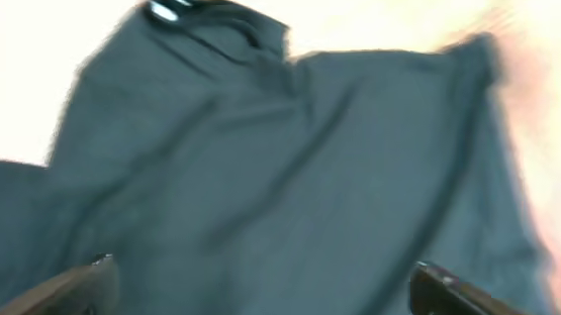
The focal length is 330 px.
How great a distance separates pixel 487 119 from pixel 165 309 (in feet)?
1.445

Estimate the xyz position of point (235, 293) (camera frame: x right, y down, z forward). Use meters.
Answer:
(-0.039, 0.117, 0.280)

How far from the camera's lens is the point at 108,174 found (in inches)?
10.36

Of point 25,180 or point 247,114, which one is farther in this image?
point 247,114

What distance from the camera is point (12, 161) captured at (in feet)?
0.789

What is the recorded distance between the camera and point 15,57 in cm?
25.5

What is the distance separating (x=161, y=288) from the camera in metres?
0.261

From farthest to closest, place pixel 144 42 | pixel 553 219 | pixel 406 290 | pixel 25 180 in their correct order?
pixel 553 219, pixel 406 290, pixel 144 42, pixel 25 180

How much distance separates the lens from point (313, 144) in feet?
1.110

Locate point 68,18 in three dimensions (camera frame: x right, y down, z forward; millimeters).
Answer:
(-185, -121, 276)

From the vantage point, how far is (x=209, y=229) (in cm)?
28.4

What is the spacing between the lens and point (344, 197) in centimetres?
33.8

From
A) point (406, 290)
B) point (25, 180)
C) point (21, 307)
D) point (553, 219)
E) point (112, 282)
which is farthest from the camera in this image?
point (553, 219)

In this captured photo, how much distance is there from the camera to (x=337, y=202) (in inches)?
13.15

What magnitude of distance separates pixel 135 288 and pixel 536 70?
598mm

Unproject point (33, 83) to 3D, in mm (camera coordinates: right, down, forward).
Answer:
(-201, -60, 256)

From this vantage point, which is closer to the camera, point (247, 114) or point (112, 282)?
point (112, 282)

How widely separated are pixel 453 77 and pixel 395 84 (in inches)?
3.79

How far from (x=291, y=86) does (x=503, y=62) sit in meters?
0.339

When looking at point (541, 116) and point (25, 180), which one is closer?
point (25, 180)

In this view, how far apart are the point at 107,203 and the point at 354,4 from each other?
0.346m

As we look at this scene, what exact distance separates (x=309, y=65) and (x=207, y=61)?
110 mm

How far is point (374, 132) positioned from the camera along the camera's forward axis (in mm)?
369
